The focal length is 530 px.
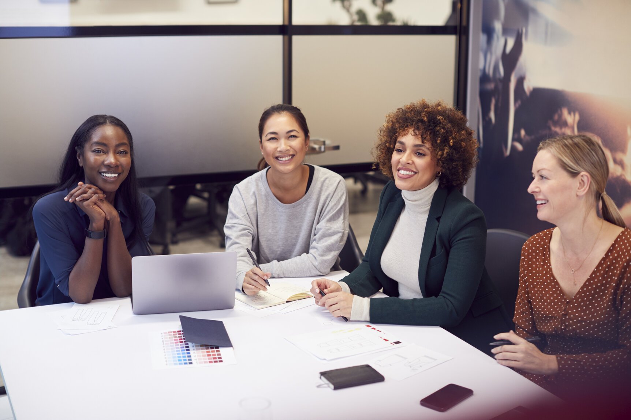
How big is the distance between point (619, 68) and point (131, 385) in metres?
2.64

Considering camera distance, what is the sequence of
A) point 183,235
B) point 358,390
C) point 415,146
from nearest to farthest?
point 358,390
point 415,146
point 183,235

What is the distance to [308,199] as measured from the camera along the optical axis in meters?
2.33

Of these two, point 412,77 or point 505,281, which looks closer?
point 505,281

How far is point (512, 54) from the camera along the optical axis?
3.34 metres

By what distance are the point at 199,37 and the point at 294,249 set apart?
4.90ft

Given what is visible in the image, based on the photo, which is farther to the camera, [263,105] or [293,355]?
[263,105]

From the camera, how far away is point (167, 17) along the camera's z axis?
2973 mm

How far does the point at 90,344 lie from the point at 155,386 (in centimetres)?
36

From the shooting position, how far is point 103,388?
128cm

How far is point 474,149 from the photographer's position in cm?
199

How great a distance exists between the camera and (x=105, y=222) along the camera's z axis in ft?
6.68

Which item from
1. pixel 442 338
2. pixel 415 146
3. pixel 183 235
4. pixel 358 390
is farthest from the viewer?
pixel 183 235

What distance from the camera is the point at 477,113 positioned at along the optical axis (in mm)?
3740

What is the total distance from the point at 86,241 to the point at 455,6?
298cm

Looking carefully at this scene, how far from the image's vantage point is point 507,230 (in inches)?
85.5

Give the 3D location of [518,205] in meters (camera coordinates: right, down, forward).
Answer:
(1.31, -0.03, 3.40)

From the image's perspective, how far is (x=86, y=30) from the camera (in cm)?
281

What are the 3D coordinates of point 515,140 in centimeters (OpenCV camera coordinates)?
(128, -44, 337)

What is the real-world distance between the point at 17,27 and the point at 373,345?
2432mm

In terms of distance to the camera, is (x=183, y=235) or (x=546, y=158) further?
(x=183, y=235)

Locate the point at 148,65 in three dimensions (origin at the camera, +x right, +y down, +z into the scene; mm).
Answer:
(-944, -817, 2977)

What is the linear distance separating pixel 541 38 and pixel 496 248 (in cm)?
159
